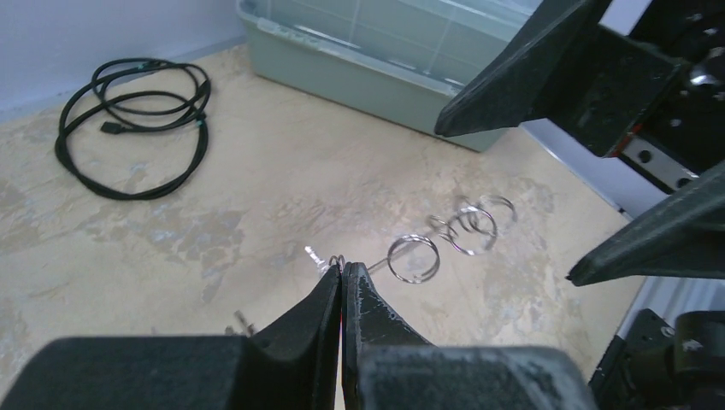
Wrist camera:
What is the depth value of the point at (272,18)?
47.7 cm.

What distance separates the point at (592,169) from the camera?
65.1 cm.

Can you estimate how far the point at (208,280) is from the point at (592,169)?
64.5 cm.

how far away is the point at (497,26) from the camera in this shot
43.1 cm.

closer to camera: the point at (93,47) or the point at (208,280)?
The point at (208,280).

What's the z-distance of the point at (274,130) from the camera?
53.2 cm.

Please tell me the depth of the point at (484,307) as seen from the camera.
46.6 cm.

